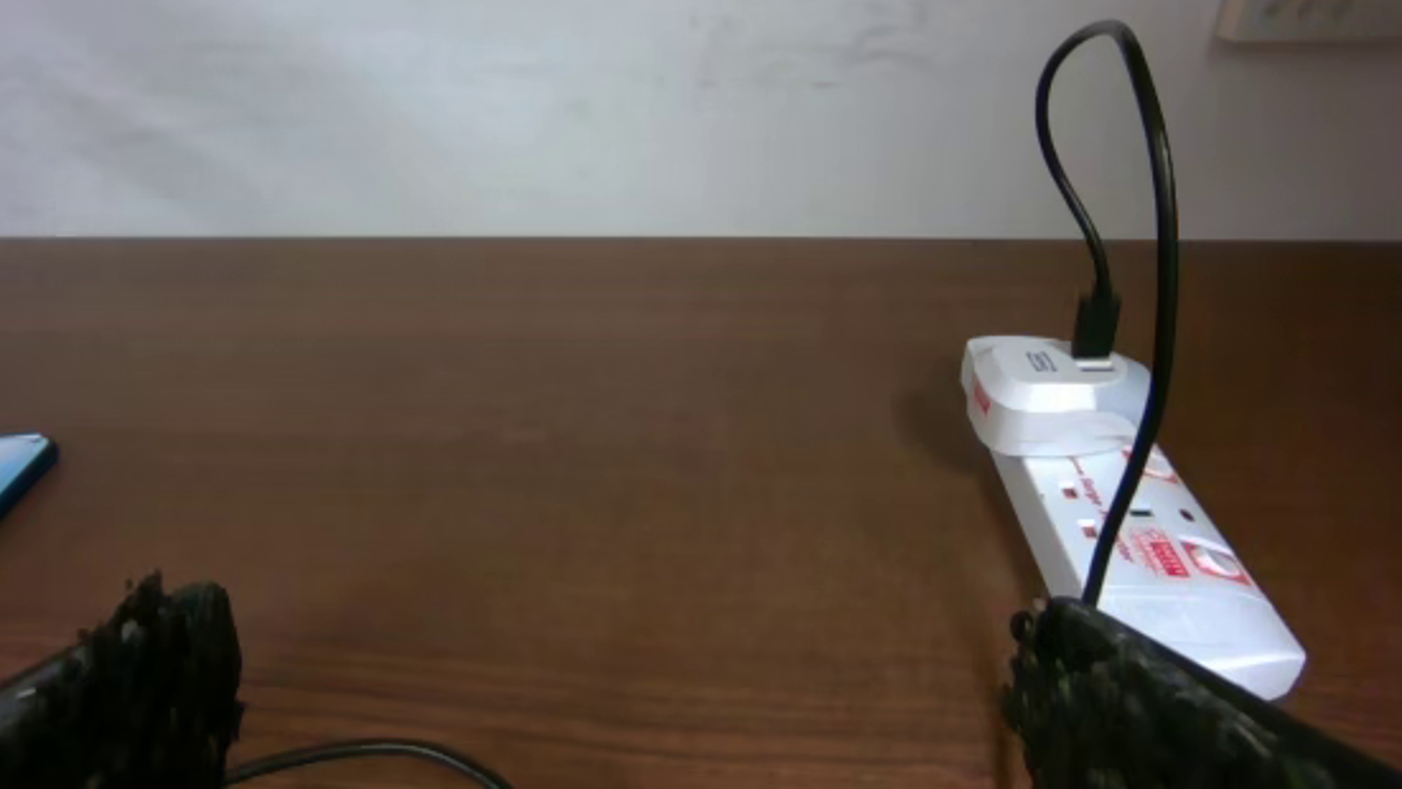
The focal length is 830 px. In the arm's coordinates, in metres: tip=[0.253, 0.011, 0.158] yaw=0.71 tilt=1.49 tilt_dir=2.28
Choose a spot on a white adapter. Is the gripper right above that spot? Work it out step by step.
White adapter: at (1181, 594)
Spot straight below the gripper: below the picture
Offset right in the picture ≈ 0.180 m
Offset up in the picture ≈ 0.136 m
Picture right, in the arm's axes = (cos(yaw), sin(yaw)) = (cos(0.71), sin(0.71)) = (0.758, 0.652)
Picture up, in the arm's axes = (-sin(yaw), cos(yaw)) = (-0.652, 0.758)
Move = offset right * picture right + offset up * picture up = 0.180 * (0.758, 0.652) + 0.136 * (-0.652, 0.758) = (0.048, 0.220) m
Target = tip + move = (0.253, 0.011) + (0.048, 0.220) = (0.301, 0.231) m
Distance to move = sqrt(0.048^2 + 0.220^2) = 0.225 m
Lined up (within 0.02 m)? 0.225 >= 0.02, so no
